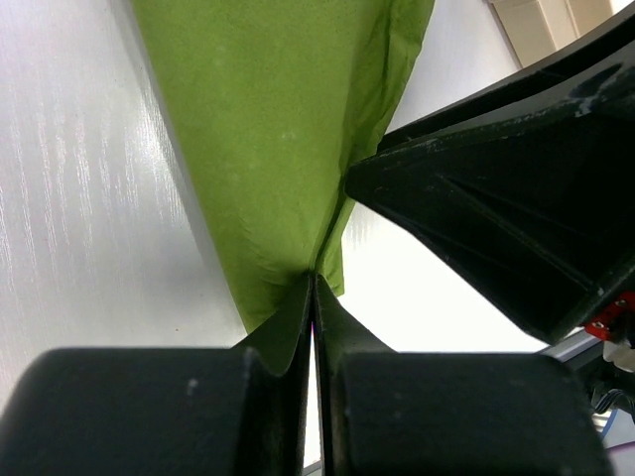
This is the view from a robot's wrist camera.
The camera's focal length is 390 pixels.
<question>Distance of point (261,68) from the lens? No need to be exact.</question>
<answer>12 centimeters</answer>
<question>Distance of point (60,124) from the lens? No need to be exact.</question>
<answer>10 centimeters</answer>
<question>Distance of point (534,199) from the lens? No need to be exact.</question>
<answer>10 centimeters</answer>
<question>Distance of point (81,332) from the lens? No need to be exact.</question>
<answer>12 centimeters</answer>
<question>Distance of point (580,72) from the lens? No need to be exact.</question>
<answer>10 centimeters</answer>
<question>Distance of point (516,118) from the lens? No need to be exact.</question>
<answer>9 centimeters</answer>
